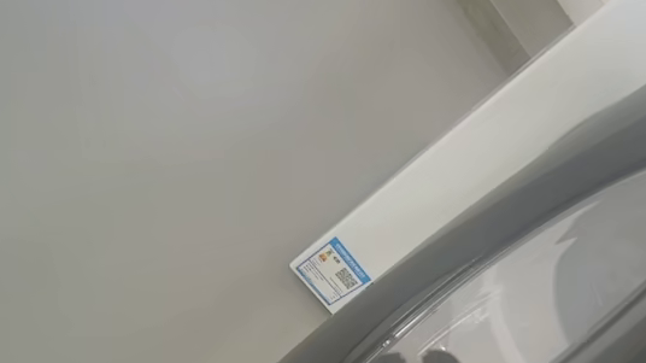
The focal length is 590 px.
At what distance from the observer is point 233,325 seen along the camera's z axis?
0.752 m

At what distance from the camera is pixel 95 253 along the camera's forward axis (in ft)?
2.403

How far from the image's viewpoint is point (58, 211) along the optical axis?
29.08 inches

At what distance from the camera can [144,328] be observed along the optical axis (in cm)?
70.2

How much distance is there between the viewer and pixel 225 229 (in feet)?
2.701

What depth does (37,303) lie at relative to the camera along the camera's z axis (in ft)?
2.194

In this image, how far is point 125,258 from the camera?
29.36 inches

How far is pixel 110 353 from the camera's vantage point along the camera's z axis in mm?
669

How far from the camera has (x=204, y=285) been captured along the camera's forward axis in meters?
0.767
